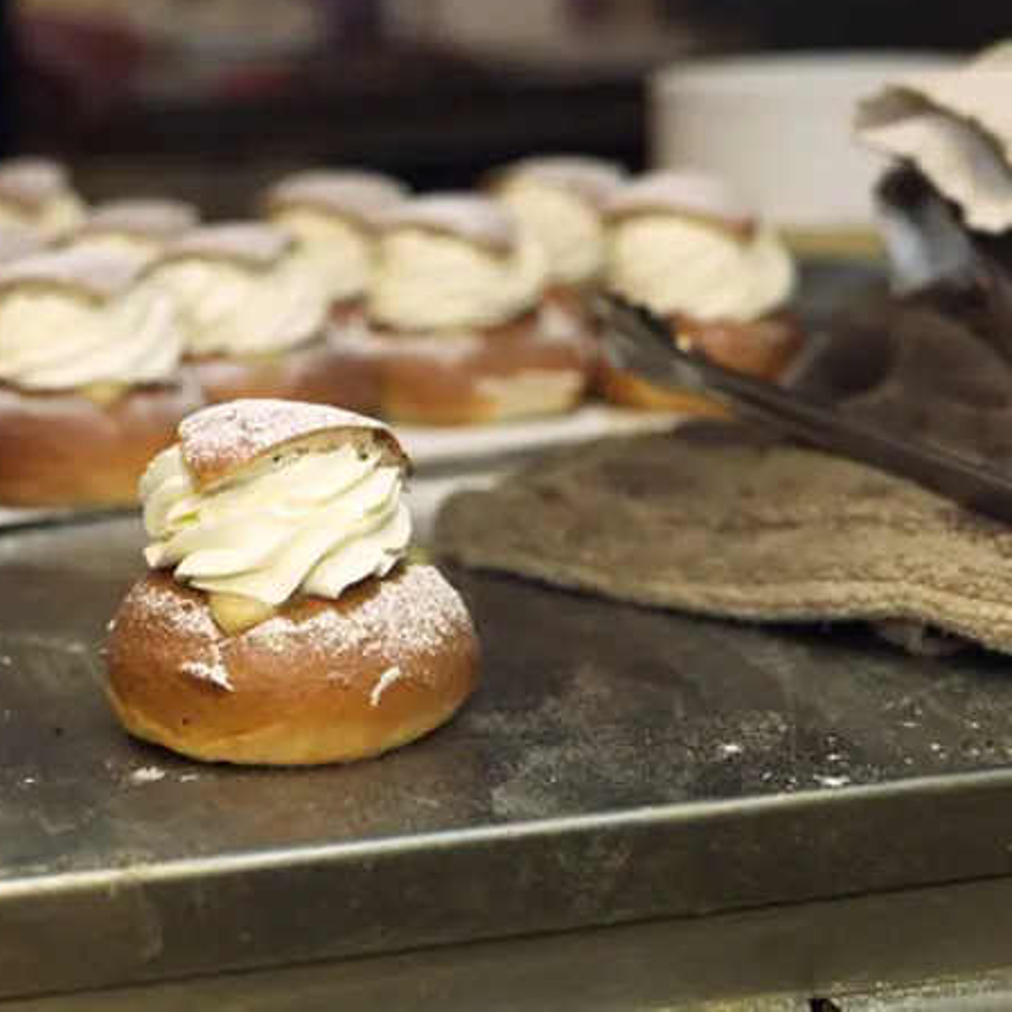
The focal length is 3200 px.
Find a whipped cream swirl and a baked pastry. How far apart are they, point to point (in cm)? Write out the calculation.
Whipped cream swirl: pixel (278, 524), depth ≈ 85.9 cm
Baked pastry: pixel (287, 596), depth ≈ 86.0 cm
Difference across the image ≈ 2.0 cm
Depth difference = 86.0 − 85.9 = 0.1 cm
Straight-line distance = √(difference across the image² + depth difference²) = √(2.0² + 0.1²) = 2.0 cm
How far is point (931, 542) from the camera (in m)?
0.92
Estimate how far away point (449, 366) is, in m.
1.23
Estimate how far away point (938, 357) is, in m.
1.02
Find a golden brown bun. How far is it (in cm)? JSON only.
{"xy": [291, 670], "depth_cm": 84.8}
